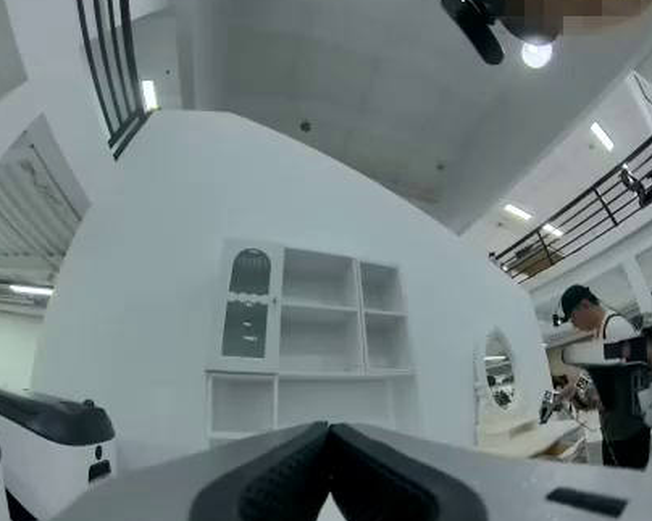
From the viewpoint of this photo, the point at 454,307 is 1.78 meters away.
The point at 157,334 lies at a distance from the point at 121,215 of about 0.92 meters.
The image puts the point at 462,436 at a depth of 1.22 meters.
